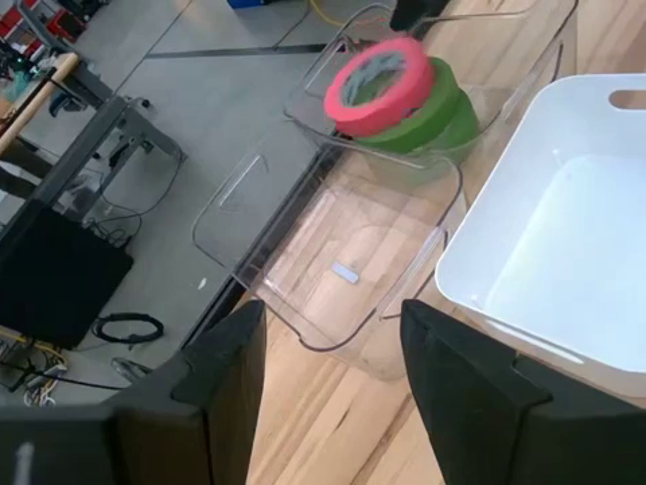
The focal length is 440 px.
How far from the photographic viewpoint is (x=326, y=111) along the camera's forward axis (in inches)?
19.56

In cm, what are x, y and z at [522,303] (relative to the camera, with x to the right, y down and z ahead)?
(15.1, 4.7, 33.9)

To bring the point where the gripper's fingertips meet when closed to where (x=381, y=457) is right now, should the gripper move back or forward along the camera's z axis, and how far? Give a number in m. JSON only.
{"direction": "forward", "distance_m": 0.227}

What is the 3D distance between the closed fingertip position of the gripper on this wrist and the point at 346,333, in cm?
31.2

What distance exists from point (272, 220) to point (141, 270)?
2.125 meters

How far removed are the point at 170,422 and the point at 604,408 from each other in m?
0.055

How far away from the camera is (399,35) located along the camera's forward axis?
0.540 metres

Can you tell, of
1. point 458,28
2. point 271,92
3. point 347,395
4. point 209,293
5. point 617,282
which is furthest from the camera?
point 271,92

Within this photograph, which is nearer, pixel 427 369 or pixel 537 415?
pixel 537 415

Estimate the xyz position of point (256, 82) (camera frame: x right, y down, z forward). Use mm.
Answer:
(-458, -1085, 2950)

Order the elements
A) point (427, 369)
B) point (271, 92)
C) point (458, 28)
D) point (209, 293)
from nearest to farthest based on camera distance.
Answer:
point (427, 369) < point (458, 28) < point (209, 293) < point (271, 92)

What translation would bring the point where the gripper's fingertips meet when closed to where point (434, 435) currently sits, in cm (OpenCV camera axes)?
(1.9, 1.9, -2.1)

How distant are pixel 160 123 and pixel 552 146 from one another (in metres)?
3.492

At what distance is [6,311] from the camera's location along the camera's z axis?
6.706 feet

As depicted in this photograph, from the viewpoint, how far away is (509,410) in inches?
2.51

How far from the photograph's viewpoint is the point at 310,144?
537mm

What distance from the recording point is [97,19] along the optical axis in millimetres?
4521

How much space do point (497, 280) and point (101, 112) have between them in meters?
2.673

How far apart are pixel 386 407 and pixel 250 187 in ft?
0.898

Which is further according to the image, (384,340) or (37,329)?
(37,329)

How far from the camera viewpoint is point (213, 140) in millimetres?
2818

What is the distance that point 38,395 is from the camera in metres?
2.234

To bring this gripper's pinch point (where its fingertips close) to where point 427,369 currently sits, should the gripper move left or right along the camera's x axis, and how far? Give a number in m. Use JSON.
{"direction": "right", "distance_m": 0.018}

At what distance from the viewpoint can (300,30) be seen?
3.086m

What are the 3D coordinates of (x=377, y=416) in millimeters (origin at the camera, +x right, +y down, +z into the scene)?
(44, 142, 356)

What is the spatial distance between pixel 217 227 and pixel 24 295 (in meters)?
2.160
